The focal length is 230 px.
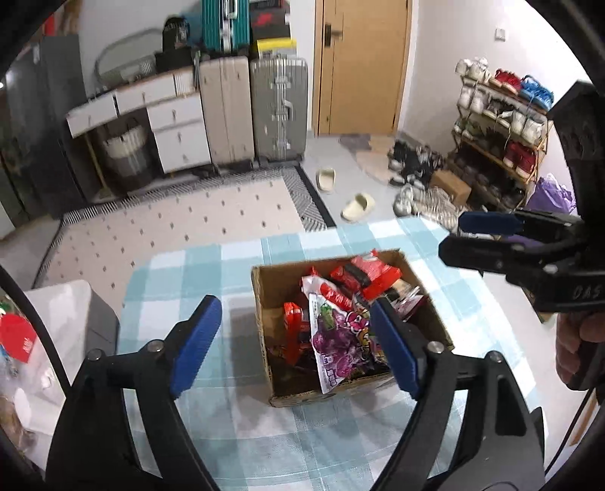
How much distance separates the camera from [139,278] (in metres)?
0.430

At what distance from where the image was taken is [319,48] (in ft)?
5.425

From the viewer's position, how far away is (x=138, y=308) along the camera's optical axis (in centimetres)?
37.6

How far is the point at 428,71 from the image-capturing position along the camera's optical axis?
5.632 ft

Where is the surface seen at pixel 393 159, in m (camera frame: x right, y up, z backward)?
(0.923, 0.744, -2.008)

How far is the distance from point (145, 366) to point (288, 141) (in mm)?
1853

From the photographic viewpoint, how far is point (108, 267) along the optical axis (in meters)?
1.094

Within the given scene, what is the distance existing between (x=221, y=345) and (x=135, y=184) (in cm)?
186.2

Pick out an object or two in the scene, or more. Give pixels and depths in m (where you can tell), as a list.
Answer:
- checked tablecloth (182, 280): 0.434 m
- cardboard box (265, 298)
- purple grape packet (337, 336): 0.221 m
- patterned rug (170, 223): 1.382 m

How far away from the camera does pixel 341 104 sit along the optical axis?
2131mm

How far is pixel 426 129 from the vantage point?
6.827 feet

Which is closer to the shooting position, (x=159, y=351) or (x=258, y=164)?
(x=159, y=351)

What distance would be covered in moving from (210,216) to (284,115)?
91.5cm

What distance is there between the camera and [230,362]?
12.70 inches

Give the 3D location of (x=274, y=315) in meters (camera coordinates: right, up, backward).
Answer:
(-0.036, -0.131, -0.370)

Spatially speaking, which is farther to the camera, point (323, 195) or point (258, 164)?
point (258, 164)

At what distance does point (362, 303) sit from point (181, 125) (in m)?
1.725

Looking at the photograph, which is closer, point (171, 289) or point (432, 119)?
point (171, 289)
